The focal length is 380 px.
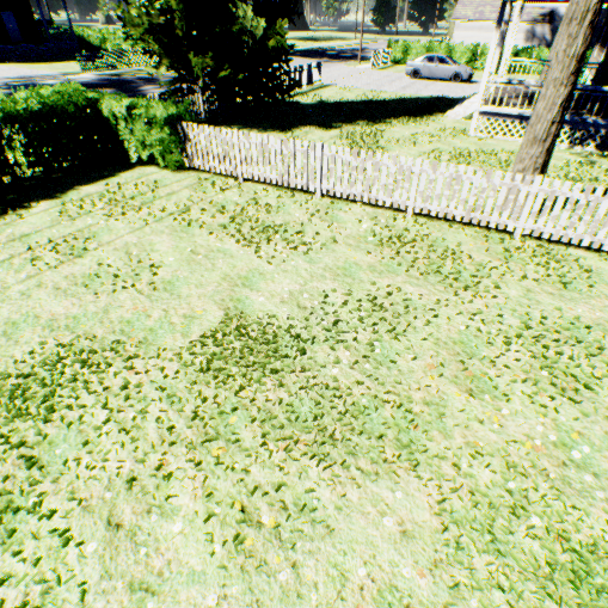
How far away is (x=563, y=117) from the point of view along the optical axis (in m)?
8.40

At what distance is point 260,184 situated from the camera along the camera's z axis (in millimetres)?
11375

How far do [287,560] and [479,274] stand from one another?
619 cm

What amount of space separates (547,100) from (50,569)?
1121cm

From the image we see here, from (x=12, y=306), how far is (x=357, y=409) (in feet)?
19.7

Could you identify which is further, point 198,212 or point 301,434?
point 198,212

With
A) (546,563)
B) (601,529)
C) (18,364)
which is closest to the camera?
(546,563)

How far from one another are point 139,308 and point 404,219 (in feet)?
20.9

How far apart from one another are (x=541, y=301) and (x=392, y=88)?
24.1 meters

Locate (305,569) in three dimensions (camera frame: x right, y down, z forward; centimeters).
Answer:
(2, 243, 337)

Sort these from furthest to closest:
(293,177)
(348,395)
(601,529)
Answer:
(293,177) → (348,395) → (601,529)

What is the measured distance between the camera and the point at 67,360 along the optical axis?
5.58 m

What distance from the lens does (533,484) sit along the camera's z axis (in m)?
3.99

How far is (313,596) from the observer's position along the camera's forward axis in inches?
124

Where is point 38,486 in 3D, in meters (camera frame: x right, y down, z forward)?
(-2.79, 1.94, 4.05)

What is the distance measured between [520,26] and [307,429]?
55.3 meters

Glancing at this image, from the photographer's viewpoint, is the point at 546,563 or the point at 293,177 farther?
the point at 293,177

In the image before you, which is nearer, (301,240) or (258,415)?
(258,415)

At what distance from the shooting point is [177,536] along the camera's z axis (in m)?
3.62

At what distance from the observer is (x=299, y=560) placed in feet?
11.3

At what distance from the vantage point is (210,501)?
12.8ft

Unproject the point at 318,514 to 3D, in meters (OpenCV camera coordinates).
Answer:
(0.15, 2.14, 3.77)

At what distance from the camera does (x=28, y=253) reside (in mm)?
8047
